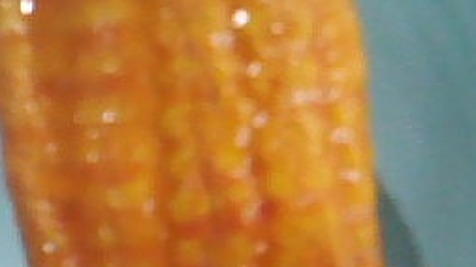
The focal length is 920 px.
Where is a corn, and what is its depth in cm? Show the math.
Pixel: (175, 53)
Edge pixels: (27, 249), (375, 210)
Size in pixels = √((375 - 27)² + (249 - 210)²) = 350 px
Actual size ≈ 3.3 cm
Distance = focal length × actual size / size in pixels = 920 × 3.3 / 350 = 8.7 cm
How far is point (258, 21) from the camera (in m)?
0.084
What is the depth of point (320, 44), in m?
0.086
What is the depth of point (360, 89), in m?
0.090
